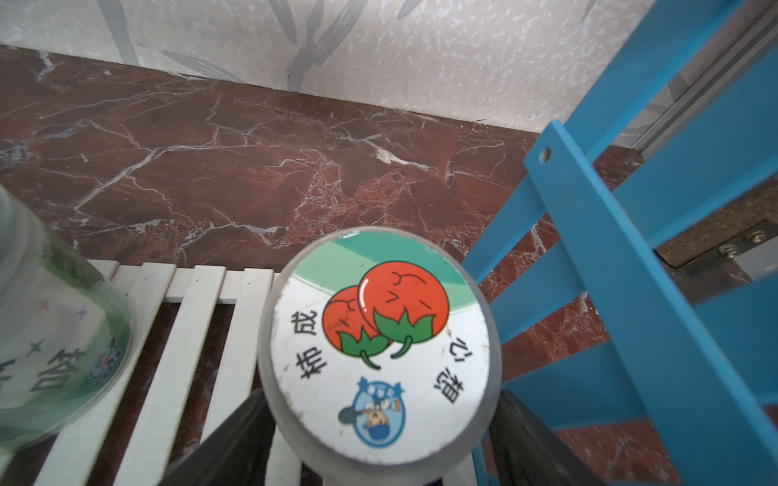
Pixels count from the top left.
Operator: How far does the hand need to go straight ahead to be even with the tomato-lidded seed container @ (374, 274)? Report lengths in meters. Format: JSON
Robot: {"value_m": 0.018}
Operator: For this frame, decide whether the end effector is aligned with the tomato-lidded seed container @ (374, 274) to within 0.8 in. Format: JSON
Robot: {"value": false}
